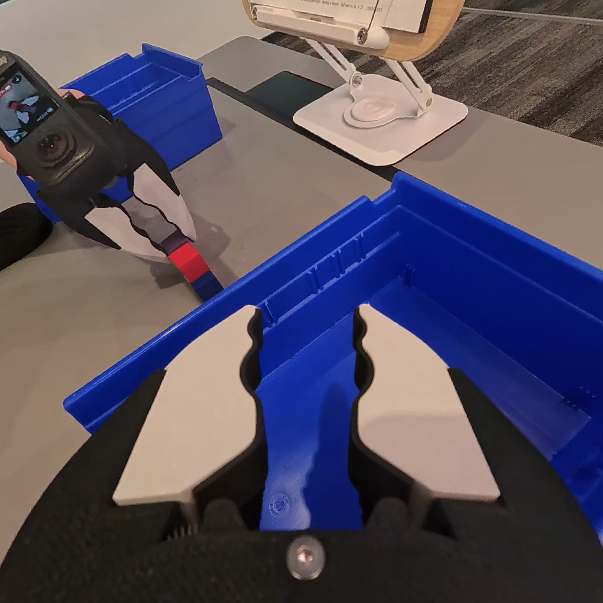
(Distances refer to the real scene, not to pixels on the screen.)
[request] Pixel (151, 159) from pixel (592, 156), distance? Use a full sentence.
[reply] Pixel (151, 159) and pixel (592, 156) are 45 cm apart.
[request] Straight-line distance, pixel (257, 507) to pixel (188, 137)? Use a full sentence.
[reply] The distance from pixel (257, 507) to pixel (188, 137) is 52 cm.
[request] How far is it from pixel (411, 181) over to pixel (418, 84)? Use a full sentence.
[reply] Between pixel (411, 181) and pixel (418, 84), the distance is 27 cm.
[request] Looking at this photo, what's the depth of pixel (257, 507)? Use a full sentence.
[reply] From the lens, pixel (257, 507) is about 23 cm away.
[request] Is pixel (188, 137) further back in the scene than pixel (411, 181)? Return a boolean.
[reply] true
